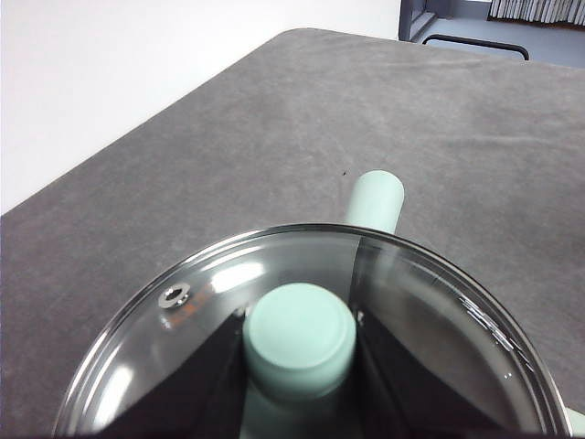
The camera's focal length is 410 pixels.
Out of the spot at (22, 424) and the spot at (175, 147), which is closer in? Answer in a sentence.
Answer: It's the spot at (22, 424).
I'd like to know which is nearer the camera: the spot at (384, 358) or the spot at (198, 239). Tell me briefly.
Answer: Looks like the spot at (384, 358).
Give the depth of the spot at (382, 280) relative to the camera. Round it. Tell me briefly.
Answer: Approximately 6 inches.
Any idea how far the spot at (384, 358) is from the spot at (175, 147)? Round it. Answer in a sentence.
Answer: I'd say 18 inches.
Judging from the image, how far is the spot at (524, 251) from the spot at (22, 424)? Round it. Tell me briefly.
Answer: 16 inches
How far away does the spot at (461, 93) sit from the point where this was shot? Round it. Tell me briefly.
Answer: Approximately 22 inches.
